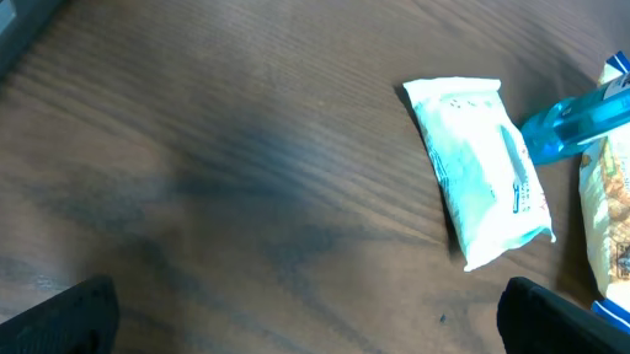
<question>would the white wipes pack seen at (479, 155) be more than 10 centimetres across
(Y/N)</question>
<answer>N</answer>
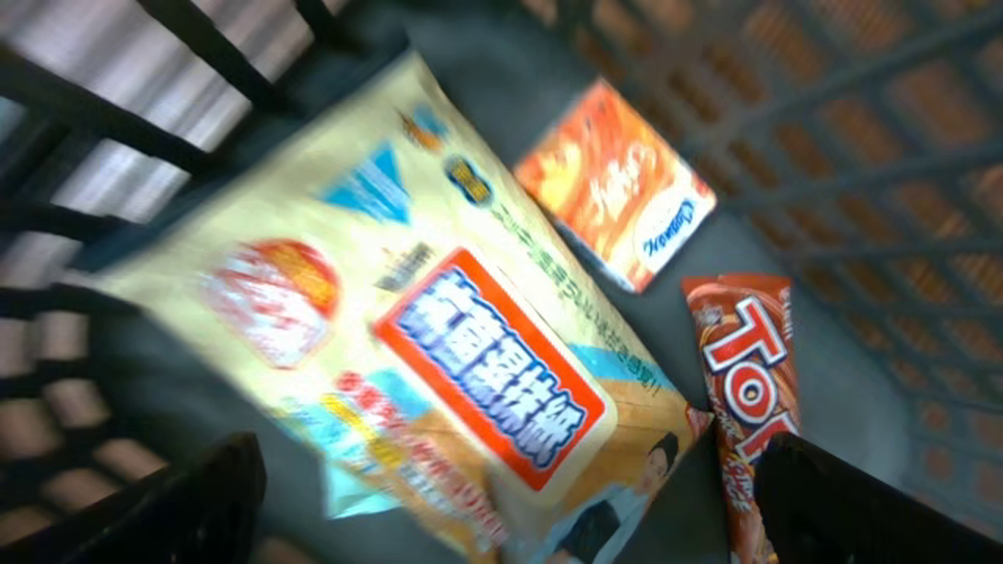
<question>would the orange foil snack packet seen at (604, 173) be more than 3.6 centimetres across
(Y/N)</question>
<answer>Y</answer>
